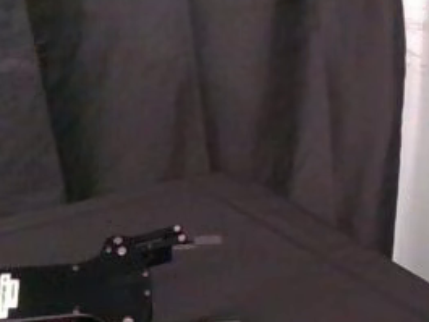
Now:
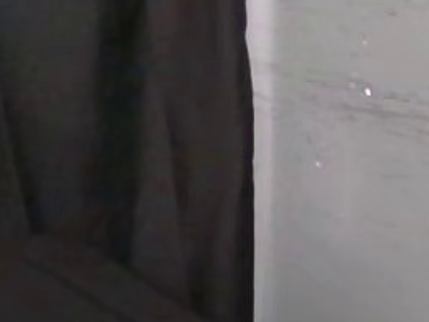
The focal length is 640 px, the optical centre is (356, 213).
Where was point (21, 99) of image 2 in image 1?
[210, 53]
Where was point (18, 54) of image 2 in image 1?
[210, 12]
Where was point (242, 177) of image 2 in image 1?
[391, 128]
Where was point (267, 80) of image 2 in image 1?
[418, 37]
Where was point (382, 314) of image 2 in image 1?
out of view
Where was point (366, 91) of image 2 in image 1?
out of view
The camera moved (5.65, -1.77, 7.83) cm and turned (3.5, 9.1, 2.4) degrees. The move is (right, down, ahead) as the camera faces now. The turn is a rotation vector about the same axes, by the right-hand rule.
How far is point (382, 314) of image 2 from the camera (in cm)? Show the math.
Same point in image 1: out of view, so can't triangulate
Estimated depth ~ 88.1 cm
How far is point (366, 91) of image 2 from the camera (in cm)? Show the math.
Same point in image 1: out of view, so can't triangulate
Estimated depth ~ 80.1 cm
